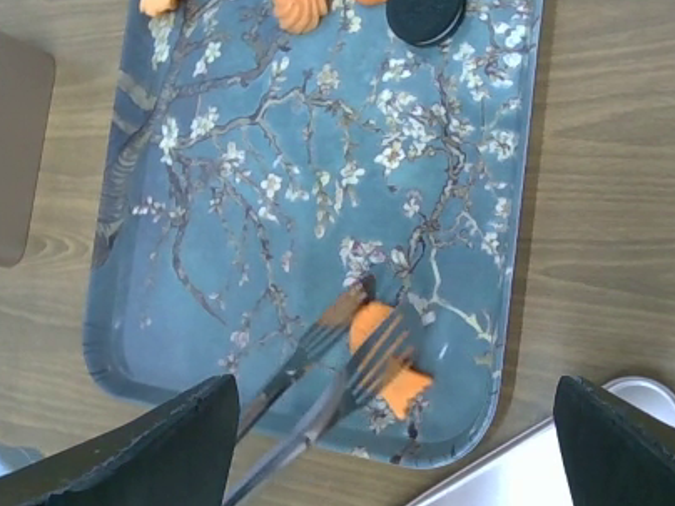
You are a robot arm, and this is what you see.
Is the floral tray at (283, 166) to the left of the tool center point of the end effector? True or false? True
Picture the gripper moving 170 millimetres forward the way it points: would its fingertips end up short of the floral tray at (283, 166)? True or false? True
